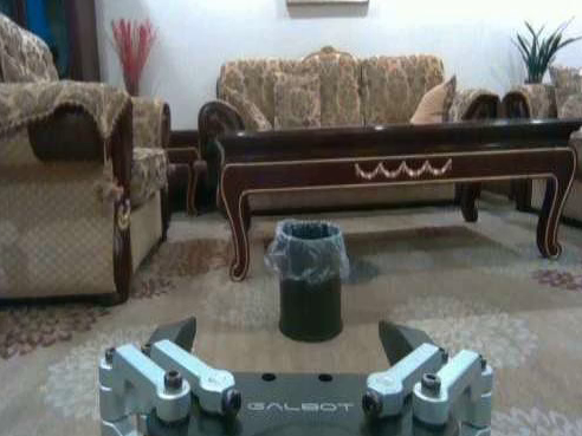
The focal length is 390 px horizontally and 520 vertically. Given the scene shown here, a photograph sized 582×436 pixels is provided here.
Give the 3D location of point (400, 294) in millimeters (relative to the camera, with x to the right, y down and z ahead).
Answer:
(430, 226, 1554)

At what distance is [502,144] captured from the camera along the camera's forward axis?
1767 mm

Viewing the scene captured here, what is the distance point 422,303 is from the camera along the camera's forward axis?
4.851ft

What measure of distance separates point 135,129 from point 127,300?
2.822 feet

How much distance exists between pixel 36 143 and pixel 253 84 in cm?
217.4

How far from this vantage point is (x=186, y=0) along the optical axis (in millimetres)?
3370

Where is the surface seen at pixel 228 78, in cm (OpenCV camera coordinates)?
(-53.8, -89.9, 320.6)

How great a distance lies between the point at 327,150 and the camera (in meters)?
1.683

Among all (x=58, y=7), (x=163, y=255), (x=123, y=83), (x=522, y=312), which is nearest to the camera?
(x=522, y=312)

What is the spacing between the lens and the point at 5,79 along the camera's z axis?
1.589 m

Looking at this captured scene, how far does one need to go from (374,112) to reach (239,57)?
1.285m

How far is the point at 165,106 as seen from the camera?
220.2 centimetres

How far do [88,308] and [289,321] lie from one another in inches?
32.28

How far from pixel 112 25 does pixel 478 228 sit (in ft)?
10.037

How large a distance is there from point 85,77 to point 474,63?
352.9cm

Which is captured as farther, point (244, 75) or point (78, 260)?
point (244, 75)

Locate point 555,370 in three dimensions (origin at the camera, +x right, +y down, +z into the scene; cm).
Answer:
(71.8, 31.1, 109.2)

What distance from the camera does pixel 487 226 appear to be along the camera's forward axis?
2433mm

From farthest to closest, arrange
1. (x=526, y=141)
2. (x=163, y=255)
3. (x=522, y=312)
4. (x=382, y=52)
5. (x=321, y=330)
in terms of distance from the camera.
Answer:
(x=382, y=52) → (x=163, y=255) → (x=526, y=141) → (x=522, y=312) → (x=321, y=330)

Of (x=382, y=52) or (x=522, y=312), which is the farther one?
(x=382, y=52)

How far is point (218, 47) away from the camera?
3458 millimetres

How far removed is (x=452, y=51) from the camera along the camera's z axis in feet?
12.081

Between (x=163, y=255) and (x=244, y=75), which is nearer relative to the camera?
(x=163, y=255)
